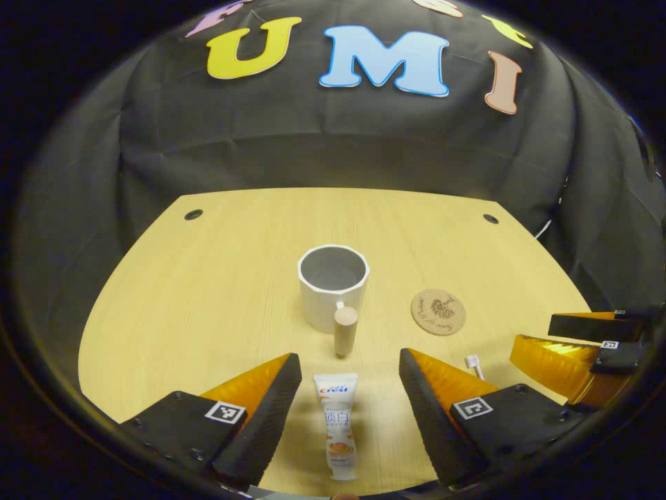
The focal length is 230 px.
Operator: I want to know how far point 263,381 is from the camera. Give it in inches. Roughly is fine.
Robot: 4 in
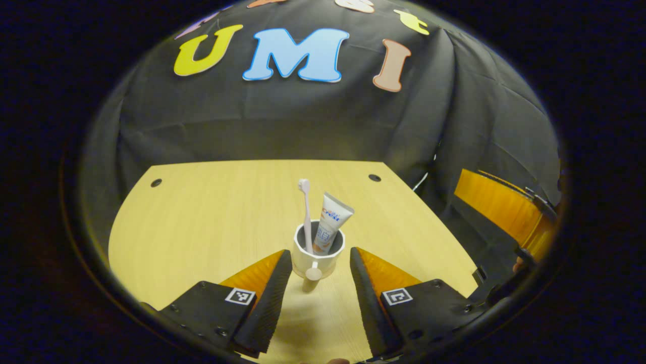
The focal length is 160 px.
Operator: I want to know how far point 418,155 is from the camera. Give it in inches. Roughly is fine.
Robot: 29 in
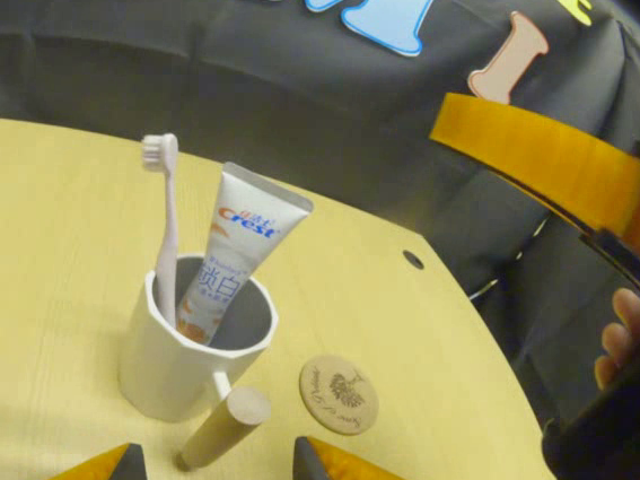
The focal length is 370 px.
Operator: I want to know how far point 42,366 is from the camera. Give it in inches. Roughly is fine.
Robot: 7 in
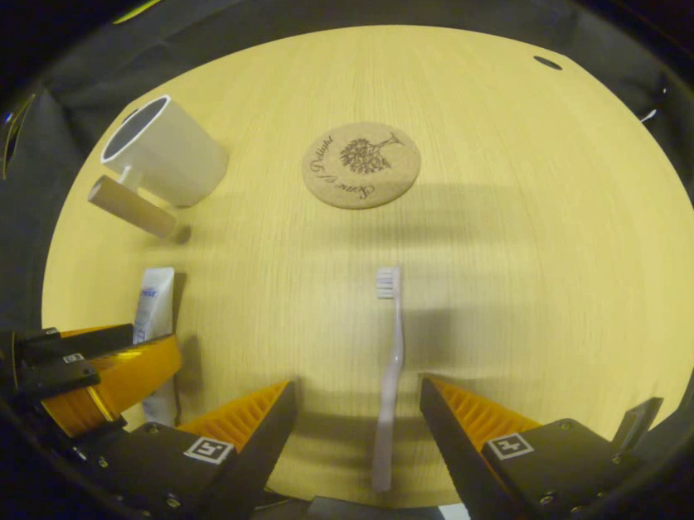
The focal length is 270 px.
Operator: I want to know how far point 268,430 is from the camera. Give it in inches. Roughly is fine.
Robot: 4 in
